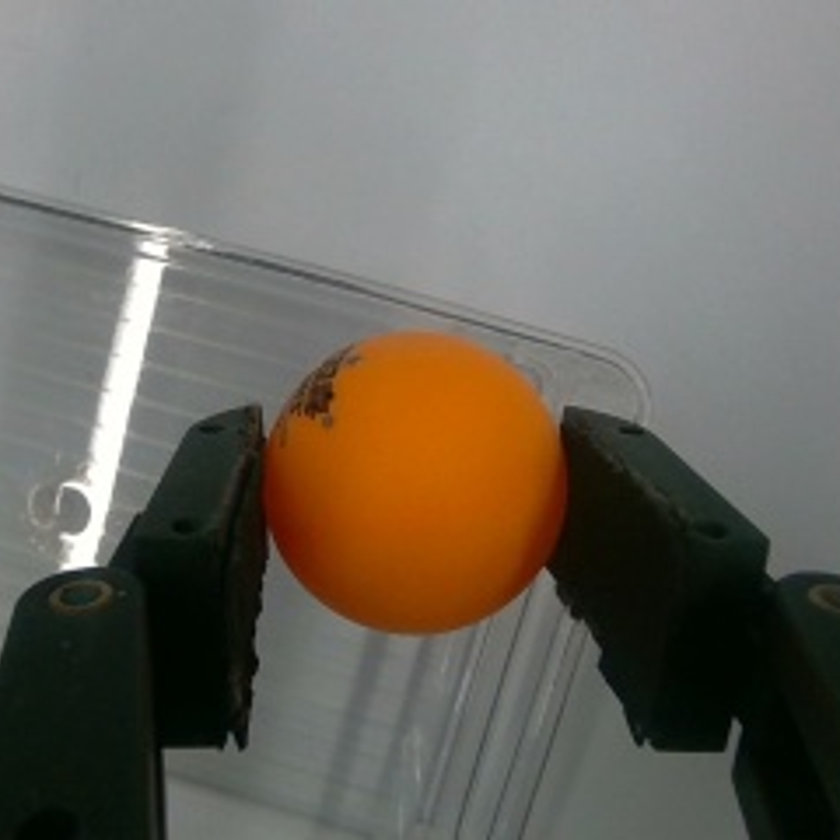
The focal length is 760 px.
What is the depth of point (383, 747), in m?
0.225
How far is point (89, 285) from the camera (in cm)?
21.6
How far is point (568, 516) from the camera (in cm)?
8.8
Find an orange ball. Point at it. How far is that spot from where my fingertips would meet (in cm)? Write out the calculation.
Where the fingertips would meet: at (411, 470), depth: about 11.4 cm
Orange ball: at (414, 481), depth: about 7.8 cm
Ahead = object depth - fingertip depth = 7.8 - 11.4 = -3.6 cm
Right of the fingertips: about -0.3 cm
Down from the fingertips: about -0.1 cm
Total distance = sqrt(ahead^2 + right^2 + down^2) = sqrt((-3.6)^2 + (-0.3)^2 + (-0.1)^2) = 3.6 cm
